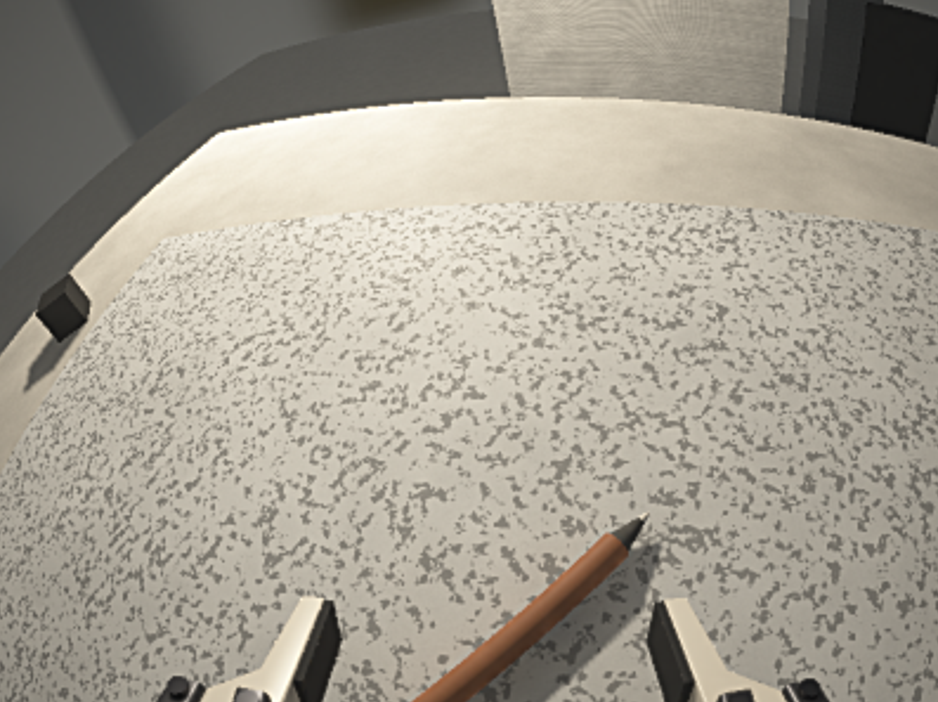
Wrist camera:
Query: The block: how far in front of the fingers, along the direction the hand points? Tell me briefly.
Result: 0.189 m in the pointing direction.
Query: Could you estimate how far the pen near [504, 644] is from the fingertips of the gripper? Tell me briefly.
Result: About 0.018 m from the pen near [504, 644].
Query: What distance is the point at [395, 187] from the robot's fingertips? Tell me briefly.
Result: About 0.264 m.
Query: What distance lies between the point at [660, 523] and the tips of the gripper? Answer in a sentence.
Result: I'd put it at 0.061 m.
